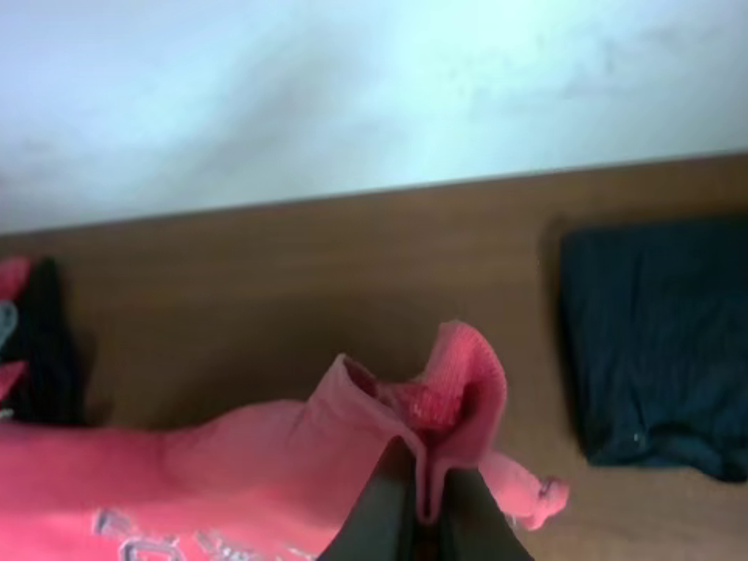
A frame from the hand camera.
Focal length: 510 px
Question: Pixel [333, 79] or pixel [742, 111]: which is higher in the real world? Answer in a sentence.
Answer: Of pixel [333, 79] and pixel [742, 111], pixel [333, 79] is higher.

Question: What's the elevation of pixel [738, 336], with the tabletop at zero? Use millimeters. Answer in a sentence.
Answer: Relative to the tabletop, the height of pixel [738, 336] is 54mm.

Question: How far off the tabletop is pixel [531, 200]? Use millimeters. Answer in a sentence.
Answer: Pixel [531, 200] is 0mm above the tabletop.

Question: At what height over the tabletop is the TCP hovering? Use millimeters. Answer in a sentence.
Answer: To bring its tips level with the tabletop, the hand must descend 458mm.

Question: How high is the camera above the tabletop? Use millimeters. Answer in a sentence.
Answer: The lens's height over the tabletop is 556mm.

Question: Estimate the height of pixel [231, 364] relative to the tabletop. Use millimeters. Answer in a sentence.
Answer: Pixel [231, 364] is 0mm above the tabletop.

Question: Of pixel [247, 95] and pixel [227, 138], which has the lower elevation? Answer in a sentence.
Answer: The one that's lower is pixel [227, 138].

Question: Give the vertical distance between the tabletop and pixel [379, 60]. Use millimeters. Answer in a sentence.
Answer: Measured up from the tabletop, pixel [379, 60] is at 215mm.

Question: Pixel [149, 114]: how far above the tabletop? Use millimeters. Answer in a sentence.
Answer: Measured up from the tabletop, pixel [149, 114] is at 194mm.

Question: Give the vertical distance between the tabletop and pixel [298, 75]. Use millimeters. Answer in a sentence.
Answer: Pixel [298, 75] is 212mm above the tabletop.

